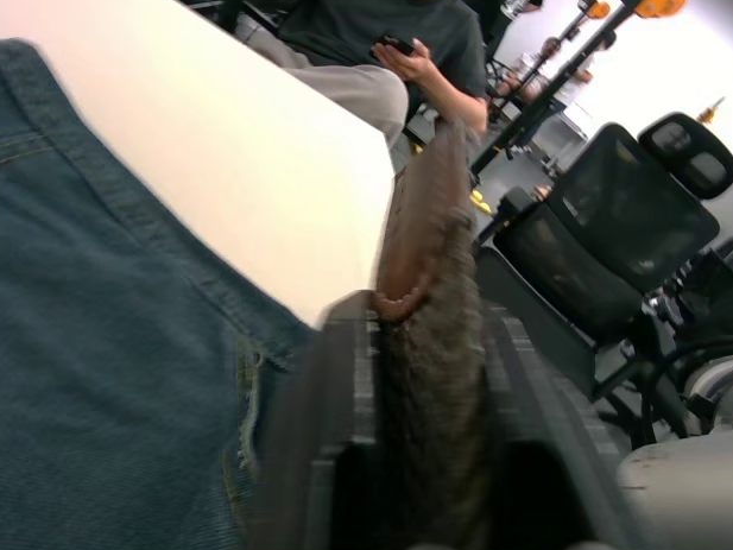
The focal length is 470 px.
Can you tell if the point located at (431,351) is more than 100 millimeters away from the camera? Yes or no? no
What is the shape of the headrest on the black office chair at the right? The headrest is roughly rectangular with rounded corners.
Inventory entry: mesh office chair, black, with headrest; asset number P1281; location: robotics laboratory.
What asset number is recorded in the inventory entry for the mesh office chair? P1281
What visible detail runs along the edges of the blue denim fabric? Stitched seams
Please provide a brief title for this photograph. Denim on a Table, Gripper View
